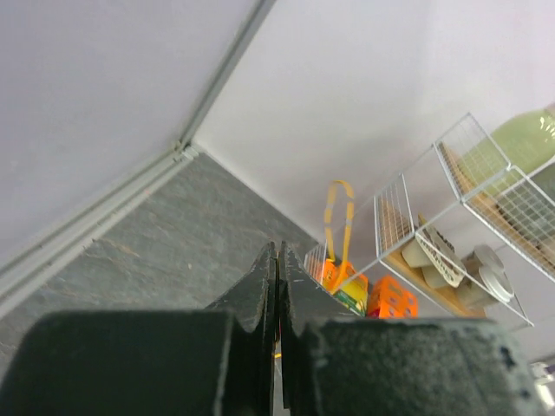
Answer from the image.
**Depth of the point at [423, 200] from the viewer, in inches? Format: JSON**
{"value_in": 32.2}

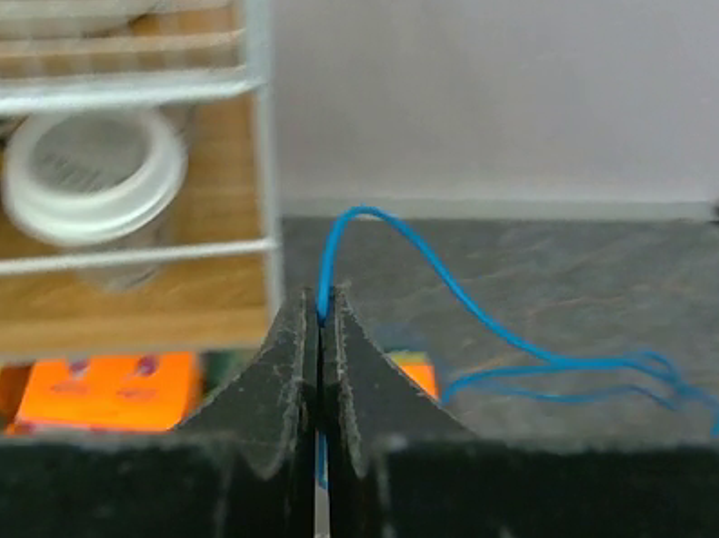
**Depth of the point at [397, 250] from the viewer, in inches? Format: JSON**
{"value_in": 26.3}

